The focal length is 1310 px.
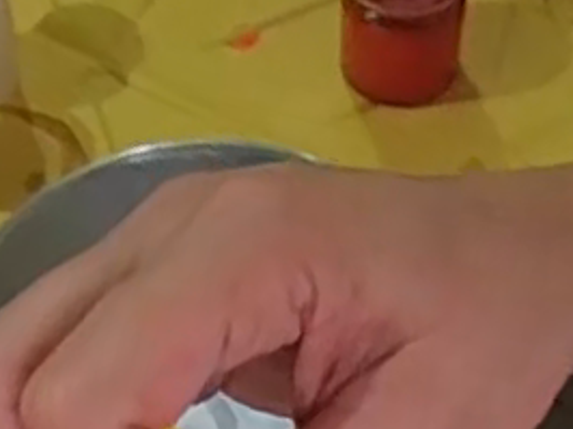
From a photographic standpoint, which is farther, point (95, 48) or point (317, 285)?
point (95, 48)

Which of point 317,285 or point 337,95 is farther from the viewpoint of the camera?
point 337,95

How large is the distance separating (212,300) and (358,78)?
0.549 metres

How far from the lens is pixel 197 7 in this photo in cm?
79.7

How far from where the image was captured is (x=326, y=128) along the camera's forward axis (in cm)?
76.4

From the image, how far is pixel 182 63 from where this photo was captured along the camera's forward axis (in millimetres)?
752

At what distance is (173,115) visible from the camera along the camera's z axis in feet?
2.516

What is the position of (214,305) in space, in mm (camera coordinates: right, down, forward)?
(-11, 14, 203)

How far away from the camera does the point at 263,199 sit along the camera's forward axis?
0.216m

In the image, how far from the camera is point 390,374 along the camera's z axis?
220mm

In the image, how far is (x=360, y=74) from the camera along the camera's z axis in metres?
0.740

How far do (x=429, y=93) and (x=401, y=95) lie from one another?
0.052 ft

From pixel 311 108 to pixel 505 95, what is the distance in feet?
0.366

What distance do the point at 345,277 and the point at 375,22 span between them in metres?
0.504

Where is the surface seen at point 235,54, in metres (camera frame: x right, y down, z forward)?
(-0.029, -0.091, 0.744)

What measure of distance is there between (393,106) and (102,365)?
0.569 m

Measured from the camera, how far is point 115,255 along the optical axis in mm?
223

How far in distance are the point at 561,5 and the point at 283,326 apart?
612 mm

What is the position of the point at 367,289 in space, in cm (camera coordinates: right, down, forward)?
(1.3, 1.2, 21.6)

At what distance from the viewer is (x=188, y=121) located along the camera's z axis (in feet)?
2.523
